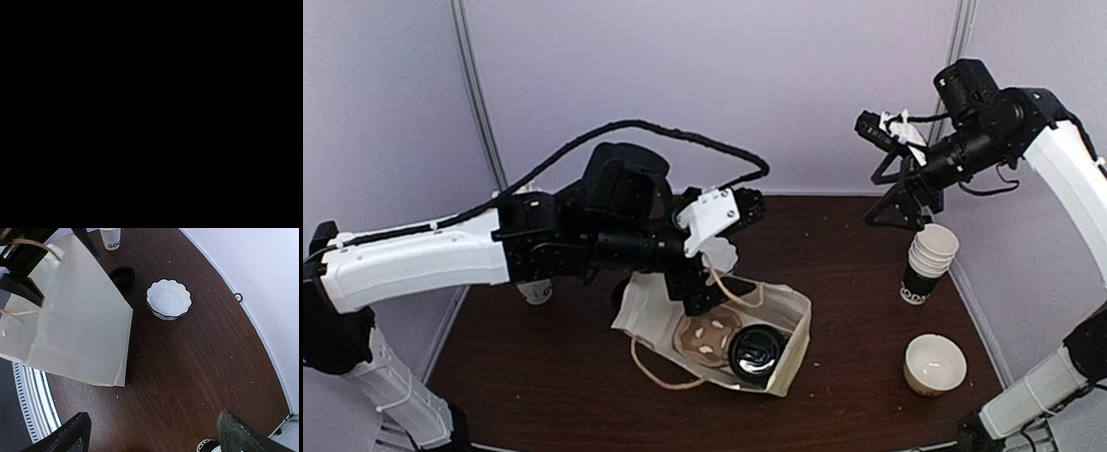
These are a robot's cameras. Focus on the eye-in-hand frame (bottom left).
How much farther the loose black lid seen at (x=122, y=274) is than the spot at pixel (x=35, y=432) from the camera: 18.5 cm.
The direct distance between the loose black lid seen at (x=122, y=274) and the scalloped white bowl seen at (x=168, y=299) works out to 17.9 cm.
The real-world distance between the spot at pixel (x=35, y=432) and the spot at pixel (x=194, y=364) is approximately 51.5 cm.
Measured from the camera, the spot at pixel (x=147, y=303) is 44.1 cm away.
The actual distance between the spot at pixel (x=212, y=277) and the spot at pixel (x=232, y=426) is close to 59.4 cm.
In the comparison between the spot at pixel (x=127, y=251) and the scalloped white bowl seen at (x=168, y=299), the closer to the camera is the scalloped white bowl seen at (x=168, y=299).
